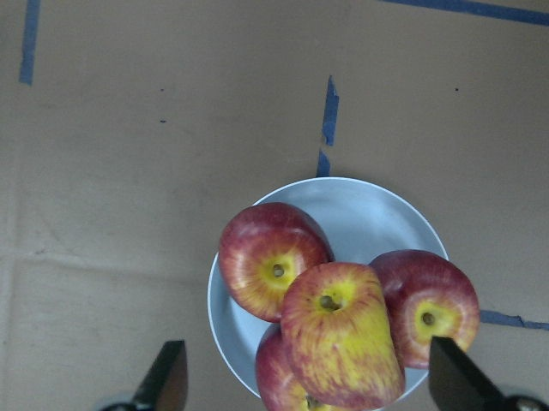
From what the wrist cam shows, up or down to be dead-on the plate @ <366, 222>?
up
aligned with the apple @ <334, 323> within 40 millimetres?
yes
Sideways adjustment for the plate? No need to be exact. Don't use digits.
right fifty-seven millimetres
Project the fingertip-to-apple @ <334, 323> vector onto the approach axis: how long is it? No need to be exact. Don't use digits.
twenty-seven millimetres
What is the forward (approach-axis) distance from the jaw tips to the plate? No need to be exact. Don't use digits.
one hundred forty-seven millimetres
